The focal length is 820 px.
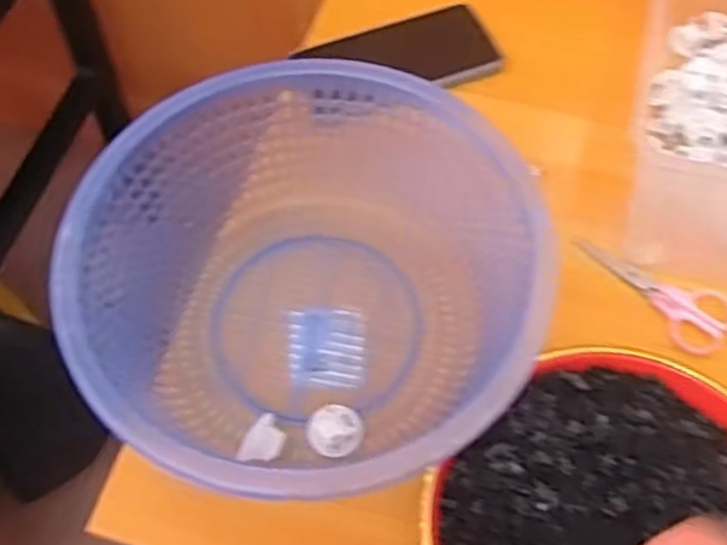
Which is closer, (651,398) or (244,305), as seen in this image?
(651,398)

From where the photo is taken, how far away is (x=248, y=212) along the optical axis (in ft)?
1.94

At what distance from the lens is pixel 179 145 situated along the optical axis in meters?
0.53

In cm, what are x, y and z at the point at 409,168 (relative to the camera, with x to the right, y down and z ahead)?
(3.1, -7.0, 55.1)

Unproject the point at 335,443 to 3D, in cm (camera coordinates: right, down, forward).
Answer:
(-1.7, 10.3, 49.6)

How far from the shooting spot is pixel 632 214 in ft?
1.86

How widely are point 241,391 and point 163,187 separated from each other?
14.3 cm

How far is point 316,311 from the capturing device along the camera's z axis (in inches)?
21.88

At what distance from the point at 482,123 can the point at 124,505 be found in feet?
1.04

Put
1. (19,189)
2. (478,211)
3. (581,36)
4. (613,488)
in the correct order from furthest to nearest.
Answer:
(19,189) > (581,36) > (478,211) > (613,488)

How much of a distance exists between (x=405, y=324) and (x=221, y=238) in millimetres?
147

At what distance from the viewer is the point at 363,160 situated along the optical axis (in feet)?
1.85

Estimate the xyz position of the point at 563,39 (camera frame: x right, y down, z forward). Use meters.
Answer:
(0.160, -0.187, 0.659)

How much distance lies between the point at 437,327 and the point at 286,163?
15.7cm

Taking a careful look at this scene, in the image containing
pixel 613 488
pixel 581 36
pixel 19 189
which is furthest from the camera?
pixel 19 189

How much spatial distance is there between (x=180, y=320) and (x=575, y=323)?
0.27 meters

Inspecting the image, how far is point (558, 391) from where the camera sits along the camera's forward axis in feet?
1.66

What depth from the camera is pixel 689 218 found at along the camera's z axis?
0.57 m

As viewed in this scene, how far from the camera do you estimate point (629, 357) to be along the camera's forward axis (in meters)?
0.51

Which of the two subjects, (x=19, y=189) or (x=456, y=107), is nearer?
(x=456, y=107)

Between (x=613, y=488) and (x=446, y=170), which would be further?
(x=446, y=170)

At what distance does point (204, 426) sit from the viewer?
1.693 ft

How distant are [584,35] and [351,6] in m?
0.19
